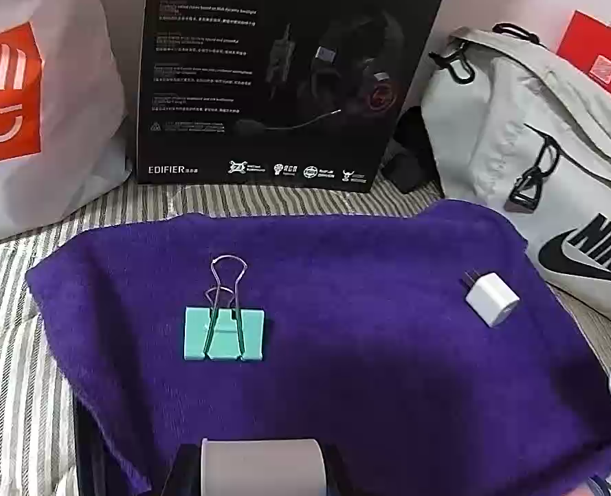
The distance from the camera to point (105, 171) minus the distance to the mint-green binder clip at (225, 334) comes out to 3.1 inches.
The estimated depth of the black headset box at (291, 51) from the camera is 11.2 inches.
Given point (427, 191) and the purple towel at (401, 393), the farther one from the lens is point (427, 191).
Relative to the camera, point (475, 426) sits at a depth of 8.6 inches.
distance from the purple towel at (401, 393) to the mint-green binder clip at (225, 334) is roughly 4.1 inches
